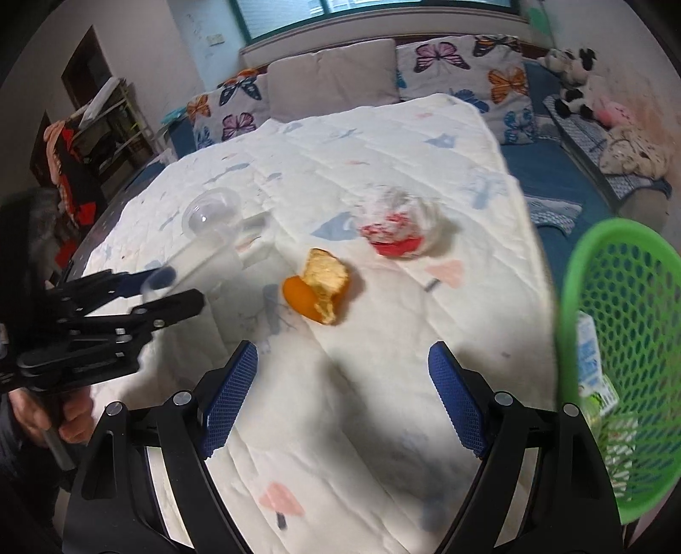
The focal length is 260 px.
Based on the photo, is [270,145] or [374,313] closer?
[374,313]

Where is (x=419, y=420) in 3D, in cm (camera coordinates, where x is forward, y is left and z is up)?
(12.1, -4.1, -7.8)

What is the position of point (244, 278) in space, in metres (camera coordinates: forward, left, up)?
(0.218, 0.085, -0.004)

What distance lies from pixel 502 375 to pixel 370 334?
86mm

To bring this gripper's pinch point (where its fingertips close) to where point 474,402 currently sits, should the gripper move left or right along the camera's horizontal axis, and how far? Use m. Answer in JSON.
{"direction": "right", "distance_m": 0.042}

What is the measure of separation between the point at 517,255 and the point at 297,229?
0.191 metres

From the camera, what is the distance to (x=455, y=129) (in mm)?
303

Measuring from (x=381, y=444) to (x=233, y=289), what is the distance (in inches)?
6.67

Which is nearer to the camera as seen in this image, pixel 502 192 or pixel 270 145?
pixel 502 192

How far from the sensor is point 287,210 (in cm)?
26.6

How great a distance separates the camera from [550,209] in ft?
1.769

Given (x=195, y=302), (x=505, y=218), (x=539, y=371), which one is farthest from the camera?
(x=505, y=218)

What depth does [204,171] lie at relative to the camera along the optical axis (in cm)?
43.2

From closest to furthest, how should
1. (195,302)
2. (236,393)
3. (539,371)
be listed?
(236,393), (539,371), (195,302)

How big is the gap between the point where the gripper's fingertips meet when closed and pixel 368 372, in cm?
3.0

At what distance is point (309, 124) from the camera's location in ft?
1.409

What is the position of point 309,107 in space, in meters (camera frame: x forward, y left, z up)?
(0.931, 0.138, 0.699)

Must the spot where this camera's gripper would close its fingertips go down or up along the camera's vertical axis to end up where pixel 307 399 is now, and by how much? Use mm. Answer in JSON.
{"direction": "down", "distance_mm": 38}

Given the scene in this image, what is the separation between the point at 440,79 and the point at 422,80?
71mm

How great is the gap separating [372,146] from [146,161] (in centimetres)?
212.9

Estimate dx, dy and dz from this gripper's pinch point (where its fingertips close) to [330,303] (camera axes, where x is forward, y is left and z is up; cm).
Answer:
(3.2, 0.9, 1.9)

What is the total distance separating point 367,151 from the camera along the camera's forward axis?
0.306 meters

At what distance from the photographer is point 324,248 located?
0.216 meters

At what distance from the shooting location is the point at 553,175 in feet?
2.110

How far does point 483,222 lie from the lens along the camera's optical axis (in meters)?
0.191

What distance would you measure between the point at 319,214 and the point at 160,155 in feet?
6.259

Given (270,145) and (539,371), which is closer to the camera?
(539,371)
